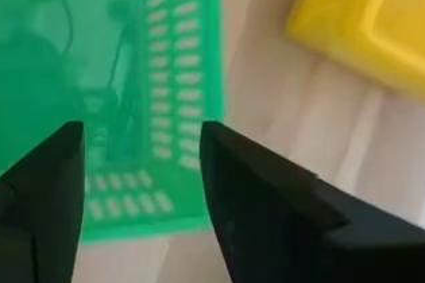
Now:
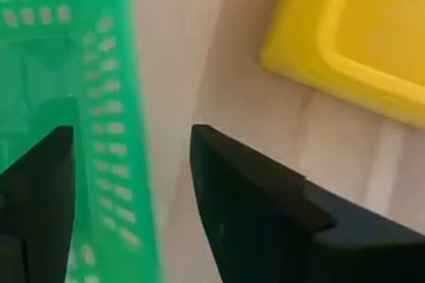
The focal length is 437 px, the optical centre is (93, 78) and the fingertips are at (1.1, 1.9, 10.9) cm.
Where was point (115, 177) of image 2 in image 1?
[180, 117]
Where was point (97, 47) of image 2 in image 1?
[174, 9]
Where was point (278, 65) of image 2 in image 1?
[304, 36]
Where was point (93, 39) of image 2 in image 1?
[167, 1]
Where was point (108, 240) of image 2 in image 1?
[165, 166]
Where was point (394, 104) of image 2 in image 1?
[399, 76]
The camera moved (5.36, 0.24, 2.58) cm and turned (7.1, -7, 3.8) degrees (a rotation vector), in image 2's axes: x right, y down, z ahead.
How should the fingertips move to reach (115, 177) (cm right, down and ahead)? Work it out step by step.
Same point in image 1: (180, 117)
Lens distortion: small
With the camera's turn undone = (180, 117) rotated by (-7.1, 7, -3.8) degrees = (244, 167)
Parallax in x = 244 - 115 = 129 px
Pixels from centre = 244 - 93 = 151 px
Depth = (focal length × move right - pixels from centre × move ahead) / parallax = (437 × 5.36 - 151 × 2.58) / 129 = (2342.32 - 389.58) / 129 = 1952.74 / 129 = 15.1 cm
Right of the camera = (x - centre x) × depth / focal length = (115 - 93) × 15.1 / 437 = 0.8 cm
Down from the camera = (y - centre y) × depth / focal length = (177 - 78) × 15.1 / 437 = 3.4 cm
From the fingertips = (right, down, depth) - fingertips = (0.8, 3.4, 15.1) - (1.1, 1.9, 10.9) = (-0.3, 1.5, 4.2) cm
If I closed now, would that point be between the fingertips? no
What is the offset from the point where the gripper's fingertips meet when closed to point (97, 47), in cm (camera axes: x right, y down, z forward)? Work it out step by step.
Same point in image 1: (174, 9)
Lens distortion: small
With the camera's turn undone = (174, 9) rotated by (-7.1, 7, -3.8) degrees = (226, 55)
Parallax in x = 226 - 97 = 129 px
Pixels from centre = 226 - 93 = 133 px
Depth = (focal length × move right - pixels from centre × move ahead) / parallax = (437 × 5.36 - 133 × 2.58) / 129 = (2342.32 - 343.14) / 129 = 1999.18 / 129 = 15.5 cm
Right of the camera = (x - centre x) × depth / focal length = (97 - 93) × 15.5 / 437 = 0.1 cm
Down from the camera = (y - centre y) × depth / focal length = (47 - 78) × 15.5 / 437 = -1.1 cm
From the fingertips = (right, down, depth) - fingertips = (0.1, -1.1, 15.5) - (1.1, 1.9, 10.9) = (-1.0, -3.0, 4.6) cm
If I closed now, would that point be between the fingertips? no
